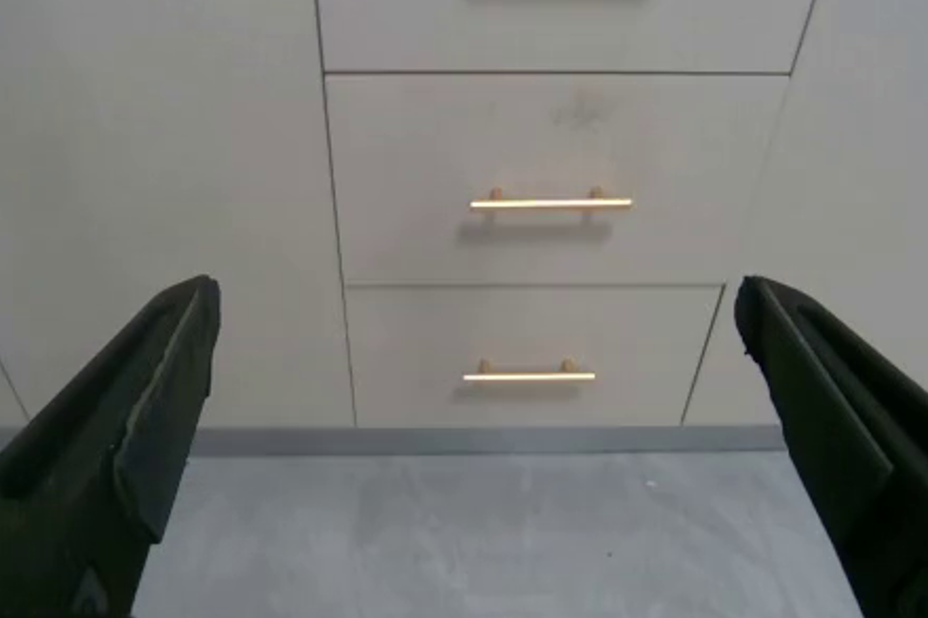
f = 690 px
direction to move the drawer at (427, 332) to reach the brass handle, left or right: right
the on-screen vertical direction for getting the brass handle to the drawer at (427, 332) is down
